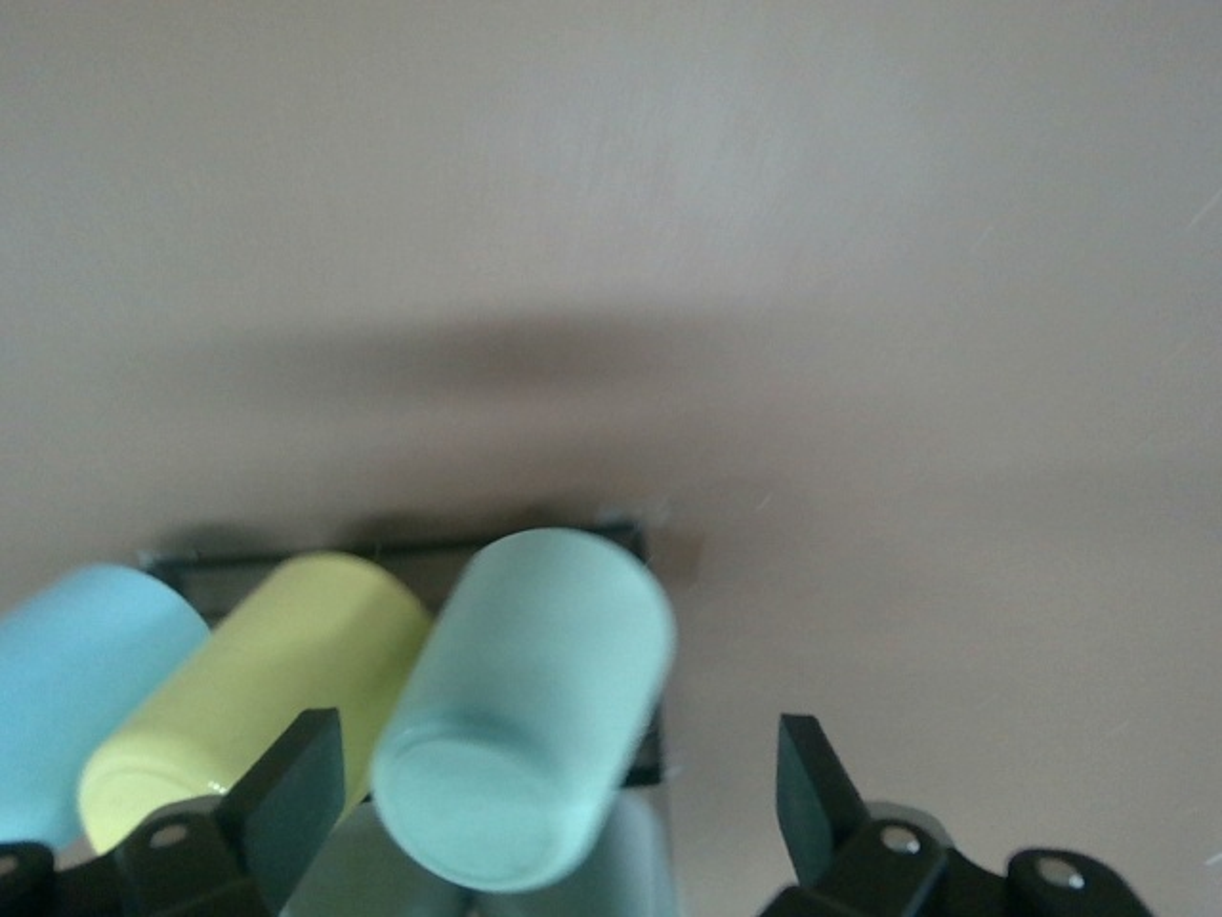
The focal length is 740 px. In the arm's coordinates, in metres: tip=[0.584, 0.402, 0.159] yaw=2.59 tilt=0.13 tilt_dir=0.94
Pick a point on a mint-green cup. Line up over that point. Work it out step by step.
Mint-green cup: at (520, 736)
Where the gripper would land: (573, 673)
Offset right in the image ~ -0.011 m
Offset up in the image ~ -0.005 m
Image right, in the arm's axes = (cos(yaw), sin(yaw)) = (cos(2.59), sin(2.59)) = (-0.852, 0.524)
Image up, in the arm's axes = (-sin(yaw), cos(yaw)) = (-0.524, -0.852)
Move = offset right * image right + offset up * image up = -0.011 * (-0.852, 0.524) + (-0.005) * (-0.524, -0.852) = (0.012, -0.002) m
Target = tip + move = (0.584, 0.402) + (0.012, -0.002) = (0.596, 0.400) m
Length of the move = sqrt(0.012**2 + (-0.002)**2) = 0.012 m
Lined up already (within 0.02 m)? 0.012 < 0.02, so yes
